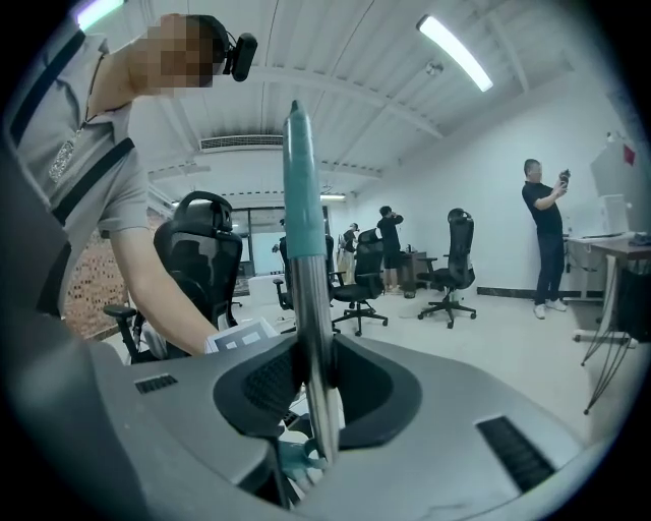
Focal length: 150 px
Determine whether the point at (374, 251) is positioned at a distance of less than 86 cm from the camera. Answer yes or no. no
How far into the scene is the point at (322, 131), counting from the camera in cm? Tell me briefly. Around 204 cm.
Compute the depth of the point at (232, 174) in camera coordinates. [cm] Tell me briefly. Depth: 273 cm.
